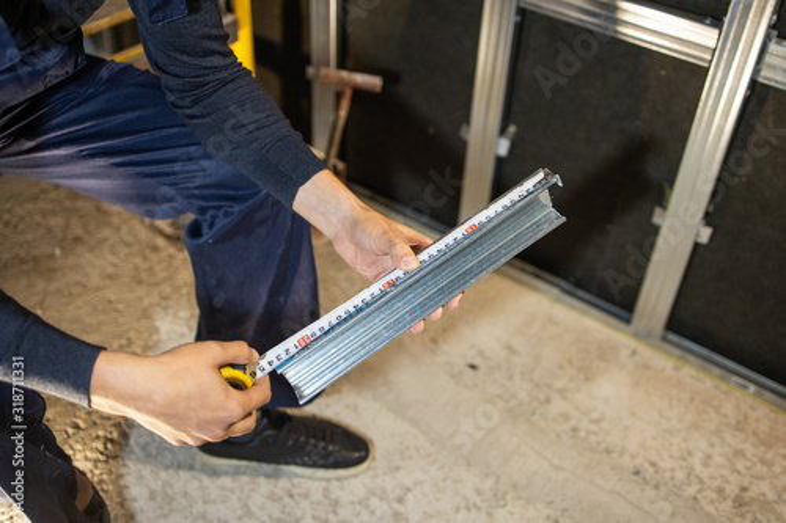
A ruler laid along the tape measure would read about 0.43 metres.
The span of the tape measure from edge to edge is 0.06 metres.
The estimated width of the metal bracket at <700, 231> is 0.03 metres.
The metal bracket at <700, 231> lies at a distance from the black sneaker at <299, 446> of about 0.64 metres.
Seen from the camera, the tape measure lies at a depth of 1.36 metres.
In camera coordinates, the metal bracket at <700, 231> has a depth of 1.71 metres.
